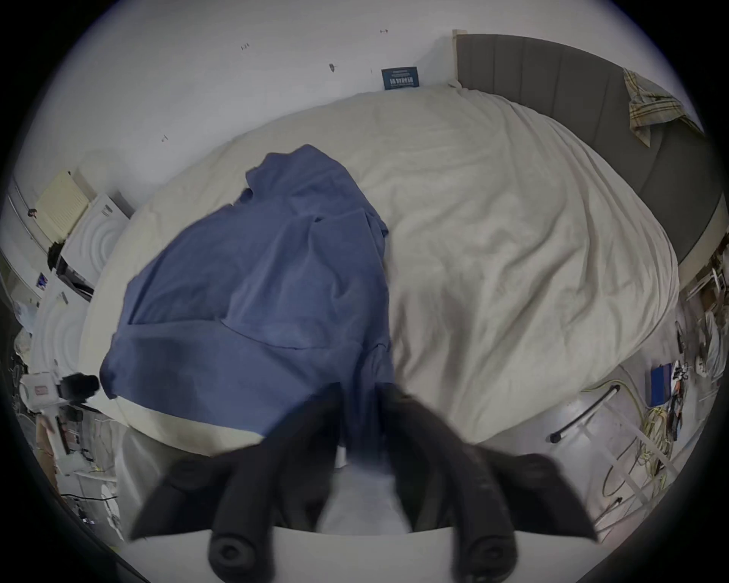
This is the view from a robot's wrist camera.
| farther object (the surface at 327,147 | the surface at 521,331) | the surface at 327,147 |
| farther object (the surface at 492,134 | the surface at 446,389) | the surface at 492,134 |
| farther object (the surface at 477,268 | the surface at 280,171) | the surface at 280,171 |
